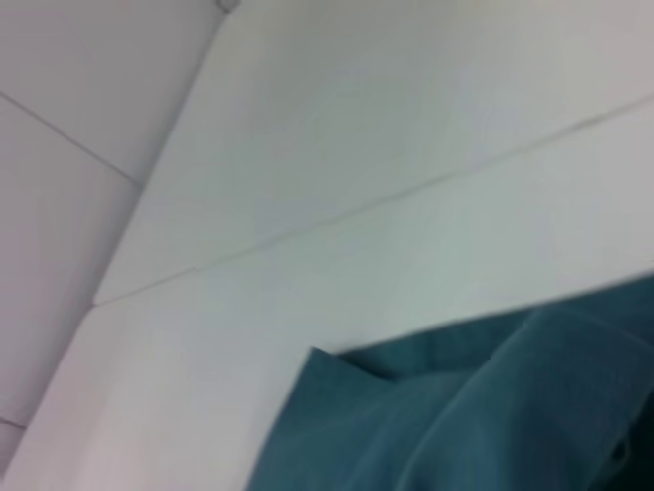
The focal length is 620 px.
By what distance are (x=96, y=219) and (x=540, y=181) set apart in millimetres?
719

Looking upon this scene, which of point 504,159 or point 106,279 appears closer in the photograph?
point 504,159

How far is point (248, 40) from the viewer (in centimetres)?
93.1

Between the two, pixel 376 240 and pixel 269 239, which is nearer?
pixel 376 240

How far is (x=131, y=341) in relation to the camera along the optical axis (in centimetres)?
67.5

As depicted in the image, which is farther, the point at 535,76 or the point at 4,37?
the point at 4,37

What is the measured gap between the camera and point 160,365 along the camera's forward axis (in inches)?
23.37

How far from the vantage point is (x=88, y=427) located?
0.641 m

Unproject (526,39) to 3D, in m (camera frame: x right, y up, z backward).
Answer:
(0.135, 0.146, -0.436)

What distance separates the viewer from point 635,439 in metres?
0.233

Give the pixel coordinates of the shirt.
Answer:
(461, 419)

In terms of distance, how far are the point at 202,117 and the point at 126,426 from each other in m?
0.488

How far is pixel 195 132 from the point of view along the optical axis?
2.954ft

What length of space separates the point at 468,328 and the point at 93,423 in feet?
1.492

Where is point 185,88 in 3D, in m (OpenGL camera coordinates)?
(-0.246, 0.267, -1.039)

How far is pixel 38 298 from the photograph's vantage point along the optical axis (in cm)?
83.8

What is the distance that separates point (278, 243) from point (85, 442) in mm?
292

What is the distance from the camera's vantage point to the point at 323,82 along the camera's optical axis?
25.88 inches
